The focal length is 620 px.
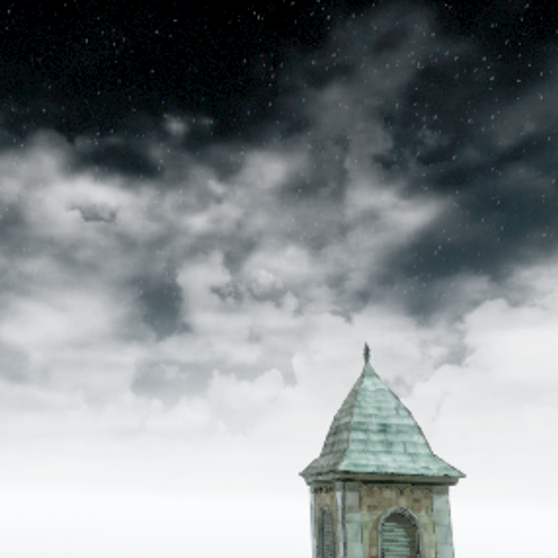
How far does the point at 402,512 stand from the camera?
28.1m

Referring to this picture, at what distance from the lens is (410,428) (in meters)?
30.4

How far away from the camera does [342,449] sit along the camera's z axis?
29786mm

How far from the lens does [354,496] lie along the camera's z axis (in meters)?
27.9

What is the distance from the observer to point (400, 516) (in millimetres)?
28258

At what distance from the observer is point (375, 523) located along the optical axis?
1089 inches

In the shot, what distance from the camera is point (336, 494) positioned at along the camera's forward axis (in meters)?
28.5

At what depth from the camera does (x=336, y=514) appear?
28416 millimetres

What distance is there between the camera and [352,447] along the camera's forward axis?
29006 millimetres

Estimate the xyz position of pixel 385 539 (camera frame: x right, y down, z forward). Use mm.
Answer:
(4387, 11826, 27583)

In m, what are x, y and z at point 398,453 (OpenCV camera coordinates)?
(5.22, 8.55, 29.39)
